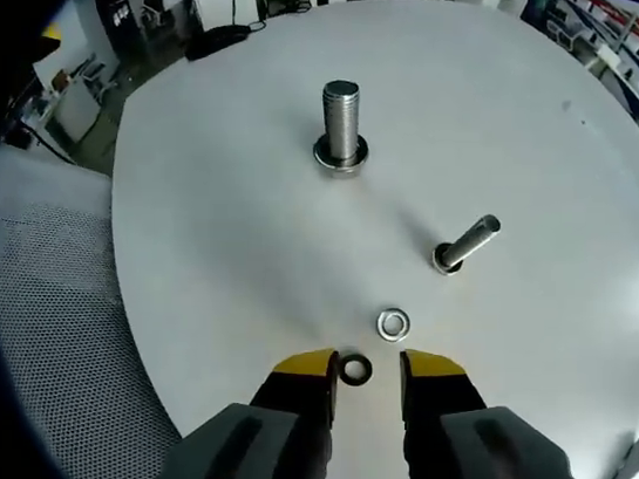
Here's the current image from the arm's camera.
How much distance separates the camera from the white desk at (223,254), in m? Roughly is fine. 0.15 m, roughly.
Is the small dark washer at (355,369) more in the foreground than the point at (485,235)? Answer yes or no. no
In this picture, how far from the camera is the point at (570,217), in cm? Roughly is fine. It's 13 cm away.
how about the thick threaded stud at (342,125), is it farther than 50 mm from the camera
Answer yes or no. yes
